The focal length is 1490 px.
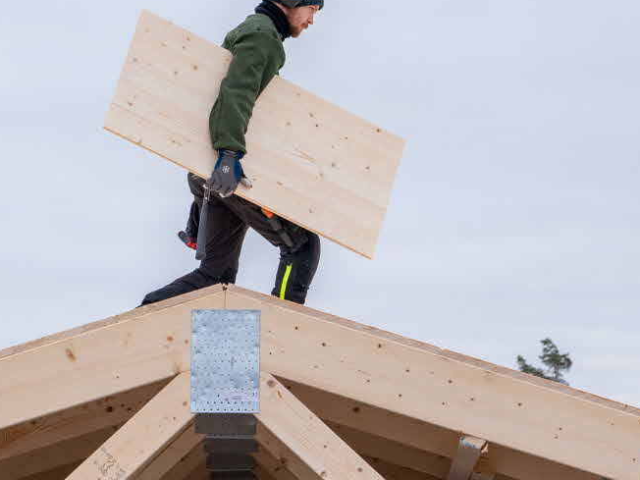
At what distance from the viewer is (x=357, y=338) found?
18.8ft

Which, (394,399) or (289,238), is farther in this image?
(289,238)

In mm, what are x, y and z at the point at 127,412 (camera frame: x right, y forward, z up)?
(-808, 6219, -723)

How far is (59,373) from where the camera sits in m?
5.64

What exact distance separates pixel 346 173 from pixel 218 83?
66 centimetres

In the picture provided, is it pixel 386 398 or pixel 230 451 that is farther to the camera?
pixel 230 451

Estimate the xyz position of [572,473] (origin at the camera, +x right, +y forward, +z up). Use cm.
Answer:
(102, 614, -95)

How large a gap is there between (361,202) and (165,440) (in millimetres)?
1378

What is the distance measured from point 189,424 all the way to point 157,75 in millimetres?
1477

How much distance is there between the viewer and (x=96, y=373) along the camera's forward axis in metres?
5.64

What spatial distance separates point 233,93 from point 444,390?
147 centimetres

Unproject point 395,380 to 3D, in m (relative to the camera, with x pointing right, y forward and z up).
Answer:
(0.28, 5.73, -0.53)

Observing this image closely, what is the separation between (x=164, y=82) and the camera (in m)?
6.16

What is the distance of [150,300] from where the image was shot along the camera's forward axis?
6.41 m

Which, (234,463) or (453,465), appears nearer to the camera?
(453,465)

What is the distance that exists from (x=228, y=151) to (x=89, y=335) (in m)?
0.98

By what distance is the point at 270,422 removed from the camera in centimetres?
563

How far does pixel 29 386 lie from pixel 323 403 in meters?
1.24

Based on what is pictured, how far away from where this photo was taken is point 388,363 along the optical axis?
18.8ft

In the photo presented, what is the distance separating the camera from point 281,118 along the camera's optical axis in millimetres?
6304

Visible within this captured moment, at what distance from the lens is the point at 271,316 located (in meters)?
5.72
